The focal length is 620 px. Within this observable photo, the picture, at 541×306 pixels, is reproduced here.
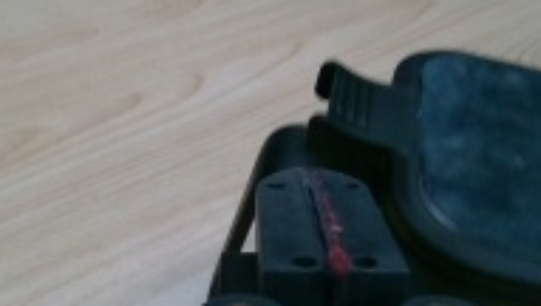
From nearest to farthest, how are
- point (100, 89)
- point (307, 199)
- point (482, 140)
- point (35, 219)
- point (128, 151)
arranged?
1. point (307, 199)
2. point (482, 140)
3. point (35, 219)
4. point (128, 151)
5. point (100, 89)

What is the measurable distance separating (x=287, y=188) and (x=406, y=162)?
0.068 ft

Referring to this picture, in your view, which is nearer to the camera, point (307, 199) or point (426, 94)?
point (307, 199)

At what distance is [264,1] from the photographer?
0.353 m

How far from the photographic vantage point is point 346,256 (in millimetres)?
82

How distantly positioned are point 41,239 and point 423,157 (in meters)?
0.137

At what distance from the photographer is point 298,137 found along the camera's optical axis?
0.128 metres

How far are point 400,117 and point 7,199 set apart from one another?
146 millimetres

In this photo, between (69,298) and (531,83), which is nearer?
(531,83)

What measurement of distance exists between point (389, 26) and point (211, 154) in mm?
160

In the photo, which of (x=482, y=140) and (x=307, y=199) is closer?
(x=307, y=199)

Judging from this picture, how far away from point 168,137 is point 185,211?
0.042 meters

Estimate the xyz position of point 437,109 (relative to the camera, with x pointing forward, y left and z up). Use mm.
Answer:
(132, -35, 9)

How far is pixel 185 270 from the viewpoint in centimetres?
19.8

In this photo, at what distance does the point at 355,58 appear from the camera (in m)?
0.322

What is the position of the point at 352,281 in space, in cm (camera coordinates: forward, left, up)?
(7.9, -1.0, -1.7)

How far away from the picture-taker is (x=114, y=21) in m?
0.310

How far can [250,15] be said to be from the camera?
337 mm

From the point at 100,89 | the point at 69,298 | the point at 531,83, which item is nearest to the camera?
the point at 531,83

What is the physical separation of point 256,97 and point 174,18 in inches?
3.00

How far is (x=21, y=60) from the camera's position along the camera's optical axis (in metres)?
0.271

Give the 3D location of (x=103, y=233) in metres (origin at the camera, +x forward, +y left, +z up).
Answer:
(0.204, 0.056, -0.027)

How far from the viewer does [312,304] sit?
8.0cm
